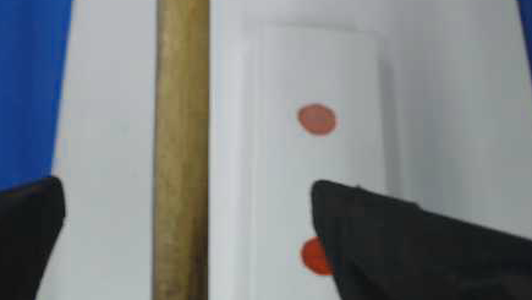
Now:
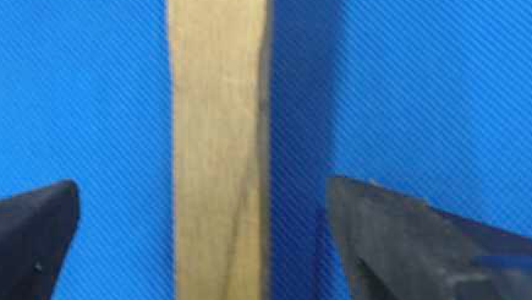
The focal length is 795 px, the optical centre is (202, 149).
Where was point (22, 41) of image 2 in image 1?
out of view
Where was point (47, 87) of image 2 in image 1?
out of view
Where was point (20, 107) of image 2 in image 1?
out of view
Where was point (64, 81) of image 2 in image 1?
out of view
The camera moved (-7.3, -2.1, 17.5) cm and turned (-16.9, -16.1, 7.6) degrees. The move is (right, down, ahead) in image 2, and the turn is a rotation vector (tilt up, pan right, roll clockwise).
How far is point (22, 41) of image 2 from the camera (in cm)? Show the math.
In image 1: out of view, so can't triangulate
Estimated depth ≈ 19.5 cm
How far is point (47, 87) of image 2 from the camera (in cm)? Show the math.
In image 1: out of view, so can't triangulate
Estimated depth ≈ 19.3 cm
